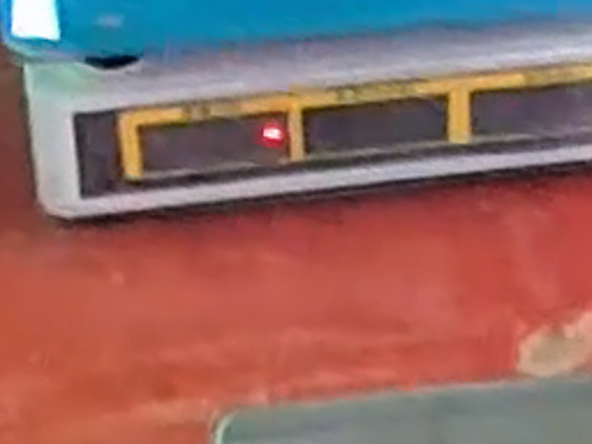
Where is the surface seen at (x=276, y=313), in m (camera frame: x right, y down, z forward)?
(-0.008, 0.040, 0.654)

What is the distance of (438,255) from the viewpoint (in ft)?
2.188

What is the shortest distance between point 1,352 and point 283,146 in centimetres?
15.1

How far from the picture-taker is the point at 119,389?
2.060 ft

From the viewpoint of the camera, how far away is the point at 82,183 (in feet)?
2.152

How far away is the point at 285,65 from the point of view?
66.0 cm

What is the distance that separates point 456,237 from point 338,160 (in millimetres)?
65

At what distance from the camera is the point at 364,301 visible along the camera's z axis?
2.143ft

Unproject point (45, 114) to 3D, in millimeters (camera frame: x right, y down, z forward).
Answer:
(-110, -48, 654)

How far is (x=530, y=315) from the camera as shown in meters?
0.645

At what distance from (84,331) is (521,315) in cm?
19.1

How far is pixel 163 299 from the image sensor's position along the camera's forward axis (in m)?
0.662

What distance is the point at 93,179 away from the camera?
653 mm

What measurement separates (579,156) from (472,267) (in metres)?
0.075

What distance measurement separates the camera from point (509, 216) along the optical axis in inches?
26.85

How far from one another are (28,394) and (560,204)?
25.5 cm

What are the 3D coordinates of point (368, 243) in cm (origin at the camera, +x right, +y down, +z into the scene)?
(3.3, 1.0, 67.3)

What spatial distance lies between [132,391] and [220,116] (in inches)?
4.90
